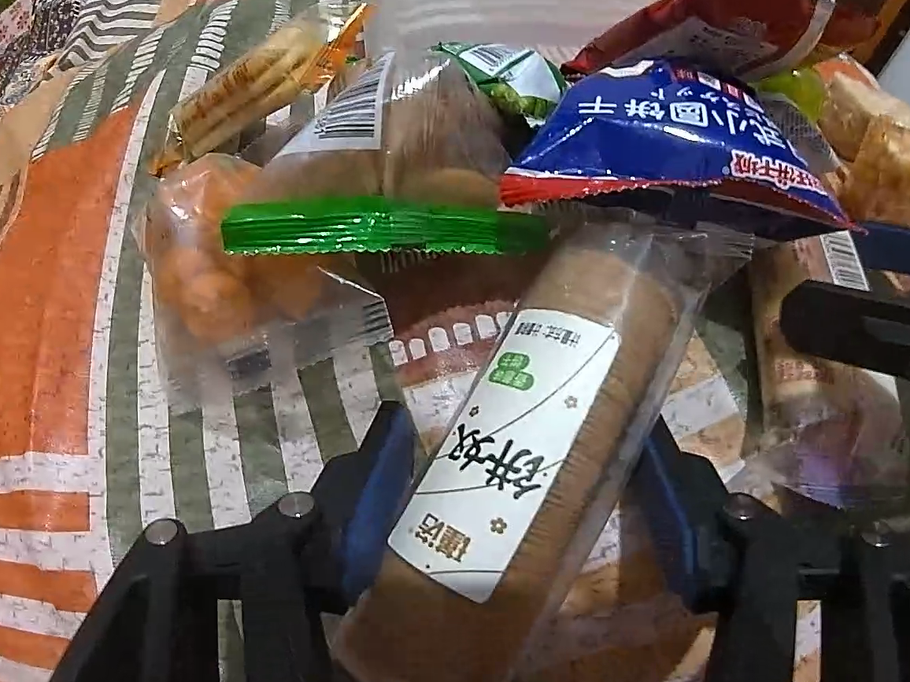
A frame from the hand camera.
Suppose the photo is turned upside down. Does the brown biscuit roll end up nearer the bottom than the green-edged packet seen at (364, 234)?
no

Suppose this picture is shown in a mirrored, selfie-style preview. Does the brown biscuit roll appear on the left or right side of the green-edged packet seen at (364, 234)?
left

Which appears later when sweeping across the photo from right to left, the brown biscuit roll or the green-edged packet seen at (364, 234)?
the green-edged packet

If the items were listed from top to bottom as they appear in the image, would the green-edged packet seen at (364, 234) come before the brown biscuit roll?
yes

